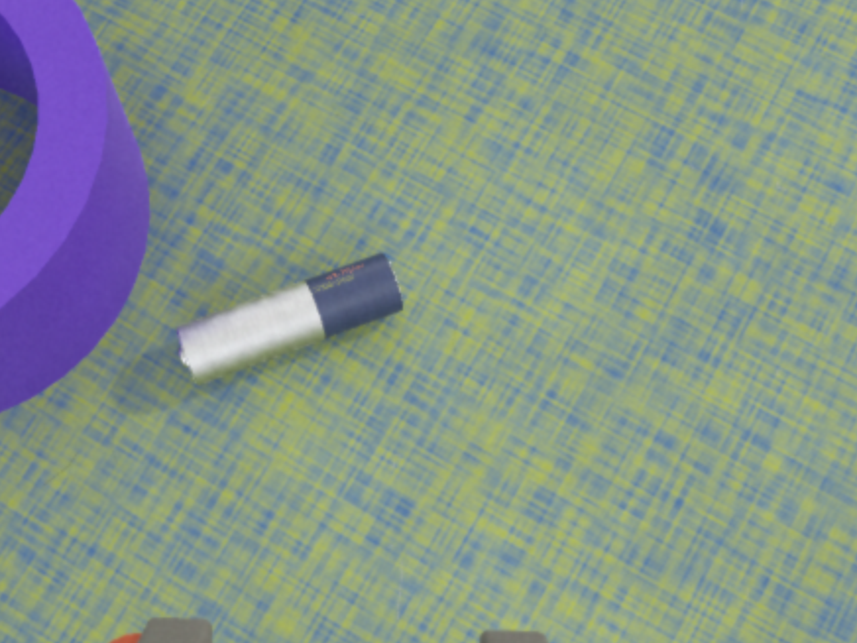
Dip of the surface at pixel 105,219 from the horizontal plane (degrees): 90
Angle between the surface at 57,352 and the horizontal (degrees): 90
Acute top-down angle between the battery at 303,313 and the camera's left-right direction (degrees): 22
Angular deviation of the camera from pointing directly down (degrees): 19
